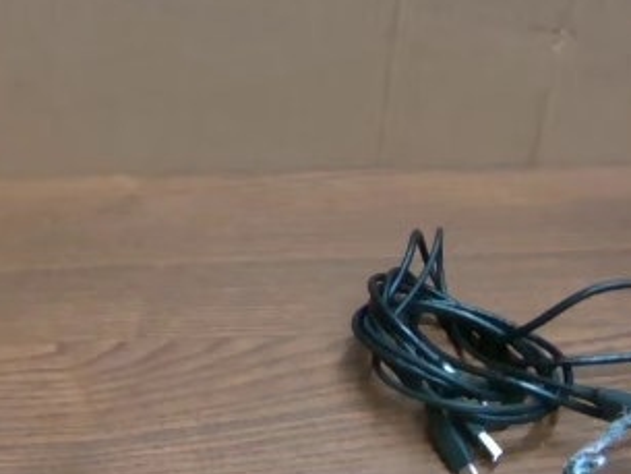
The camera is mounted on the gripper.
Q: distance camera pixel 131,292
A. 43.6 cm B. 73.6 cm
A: A
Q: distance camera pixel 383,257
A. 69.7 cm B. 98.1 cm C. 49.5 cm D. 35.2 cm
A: C
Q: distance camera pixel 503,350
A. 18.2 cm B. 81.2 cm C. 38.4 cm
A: C
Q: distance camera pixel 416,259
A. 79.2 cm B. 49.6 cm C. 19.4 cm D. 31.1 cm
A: B
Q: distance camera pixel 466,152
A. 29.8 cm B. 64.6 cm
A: B
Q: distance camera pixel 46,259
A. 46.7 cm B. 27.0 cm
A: A
